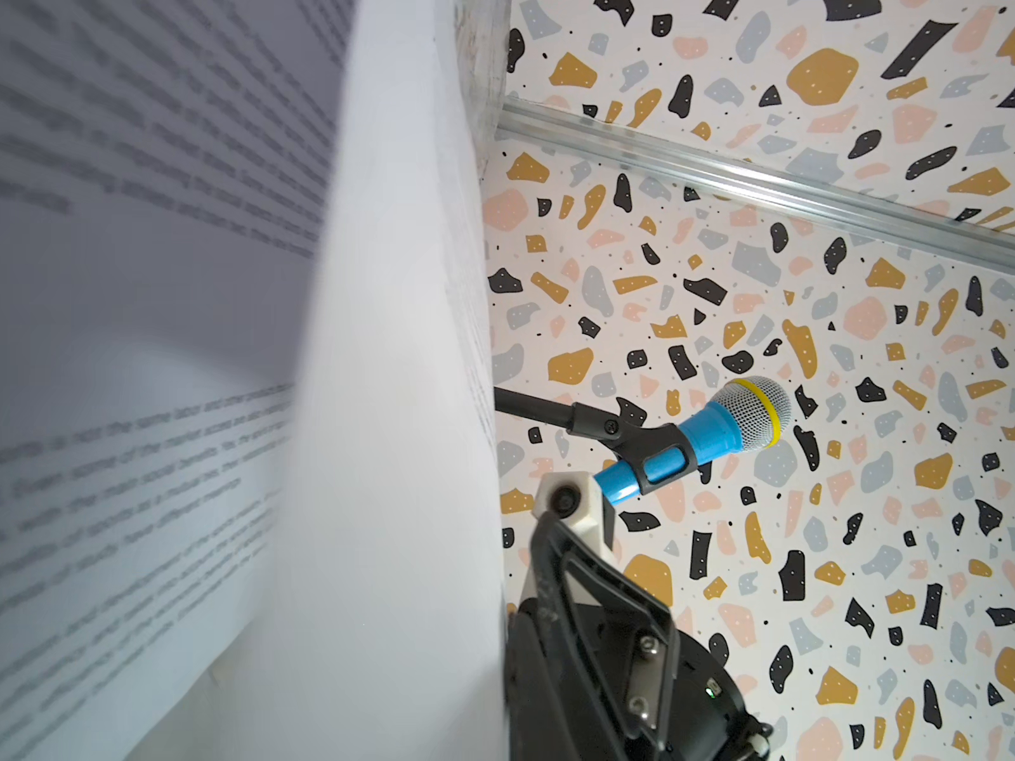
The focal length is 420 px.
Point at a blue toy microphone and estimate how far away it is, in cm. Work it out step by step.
Position in the image: (743, 421)
Edges: (611, 466), (789, 398)
Span in pixels = √((789 - 611)² + (466 - 398)²) = 191 px
Physical span ≈ 13.3 cm
Distance from the camera = focal length · physical span / span in pixels = 420 · 13.3 / 191 = 29.2 cm
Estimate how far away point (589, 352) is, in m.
0.524
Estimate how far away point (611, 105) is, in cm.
51.3
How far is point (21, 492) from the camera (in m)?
0.069
